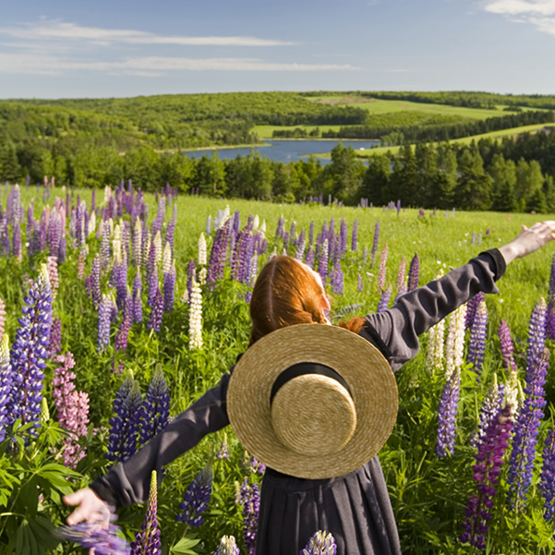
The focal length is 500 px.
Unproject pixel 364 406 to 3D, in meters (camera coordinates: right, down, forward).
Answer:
(0.35, 0.52, 1.99)

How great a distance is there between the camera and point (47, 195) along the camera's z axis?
50.6ft

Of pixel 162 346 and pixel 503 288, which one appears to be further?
pixel 503 288

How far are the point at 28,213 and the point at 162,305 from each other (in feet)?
18.6

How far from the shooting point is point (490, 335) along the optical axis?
19.5 feet

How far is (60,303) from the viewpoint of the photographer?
5754mm

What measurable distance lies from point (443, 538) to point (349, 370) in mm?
1576

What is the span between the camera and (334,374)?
6.37 feet

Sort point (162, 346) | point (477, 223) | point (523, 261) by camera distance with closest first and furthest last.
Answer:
point (162, 346)
point (523, 261)
point (477, 223)

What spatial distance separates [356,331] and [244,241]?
4.26 meters

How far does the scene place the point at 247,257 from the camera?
646cm

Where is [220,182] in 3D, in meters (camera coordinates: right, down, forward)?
(-5.68, -9.44, 49.44)

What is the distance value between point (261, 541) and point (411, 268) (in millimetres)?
4274

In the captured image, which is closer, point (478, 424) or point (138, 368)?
point (478, 424)

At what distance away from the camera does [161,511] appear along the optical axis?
8.02 feet

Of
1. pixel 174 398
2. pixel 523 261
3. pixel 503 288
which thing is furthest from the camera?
pixel 523 261

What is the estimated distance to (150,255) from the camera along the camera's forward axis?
636 cm

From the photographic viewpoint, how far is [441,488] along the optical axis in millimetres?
3012

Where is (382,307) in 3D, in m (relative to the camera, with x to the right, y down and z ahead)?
(1.06, 0.30, 5.04)

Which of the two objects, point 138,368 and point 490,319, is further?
point 490,319

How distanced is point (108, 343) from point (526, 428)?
136 inches

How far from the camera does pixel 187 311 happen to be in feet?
17.5

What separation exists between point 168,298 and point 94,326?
807 millimetres
